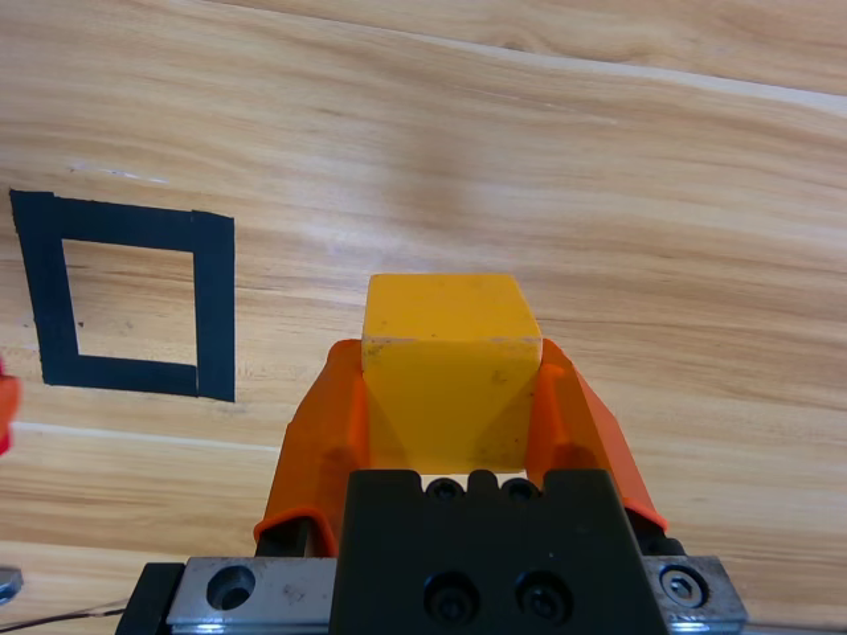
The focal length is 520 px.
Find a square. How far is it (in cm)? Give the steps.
Location: (213, 304)
Opposite edges: (27, 286), (234, 305)
Span in pixels = √((234 − 27)² + (305 − 286)²) = 208 px
Physical span ≈ 10.2 cm
Distance from the camera = focal length × physical span ÷ span in pixels = 520 × 10.2 ÷ 208 = 25.5 cm
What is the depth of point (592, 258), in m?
0.256
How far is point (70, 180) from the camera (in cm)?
23.5
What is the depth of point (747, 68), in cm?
22.2
